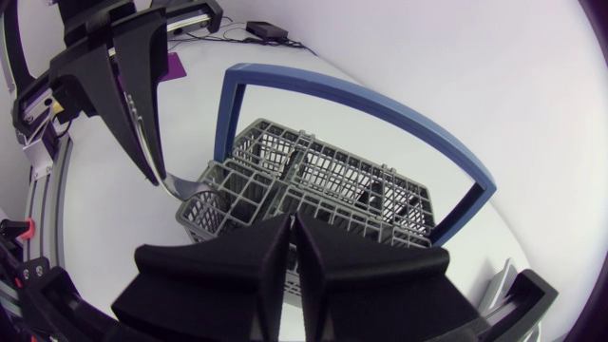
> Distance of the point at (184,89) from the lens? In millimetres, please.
472 millimetres
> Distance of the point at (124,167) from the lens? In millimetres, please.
280 millimetres
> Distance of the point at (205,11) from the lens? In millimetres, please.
113 millimetres
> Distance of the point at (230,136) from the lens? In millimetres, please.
166 millimetres
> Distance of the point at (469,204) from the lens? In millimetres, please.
126 millimetres
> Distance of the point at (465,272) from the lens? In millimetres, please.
268 millimetres
